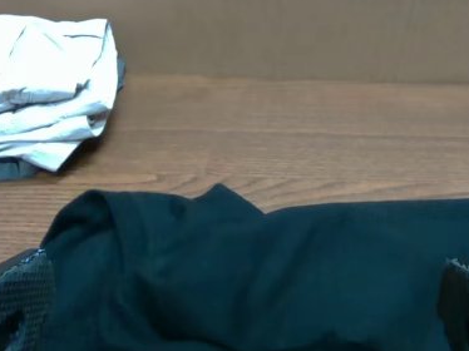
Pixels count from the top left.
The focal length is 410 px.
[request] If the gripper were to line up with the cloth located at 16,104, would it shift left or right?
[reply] left
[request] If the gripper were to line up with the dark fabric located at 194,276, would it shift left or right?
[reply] left
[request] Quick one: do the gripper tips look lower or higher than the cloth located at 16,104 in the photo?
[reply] lower
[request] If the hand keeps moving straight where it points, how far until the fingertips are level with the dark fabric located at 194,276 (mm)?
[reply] about 108 millimeters
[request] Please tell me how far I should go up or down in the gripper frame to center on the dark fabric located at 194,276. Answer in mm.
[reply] 113 millimeters down
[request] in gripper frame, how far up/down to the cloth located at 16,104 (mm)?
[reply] 76 millimeters down
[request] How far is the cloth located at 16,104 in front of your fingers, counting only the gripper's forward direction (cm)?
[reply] about 28.3 centimeters
